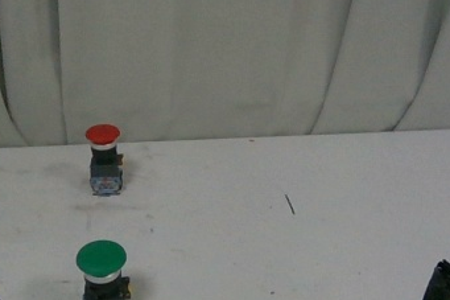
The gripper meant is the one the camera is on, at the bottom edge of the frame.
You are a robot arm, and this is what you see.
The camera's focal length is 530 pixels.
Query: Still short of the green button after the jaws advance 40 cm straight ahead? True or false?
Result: False.
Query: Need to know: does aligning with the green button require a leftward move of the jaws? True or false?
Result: True.
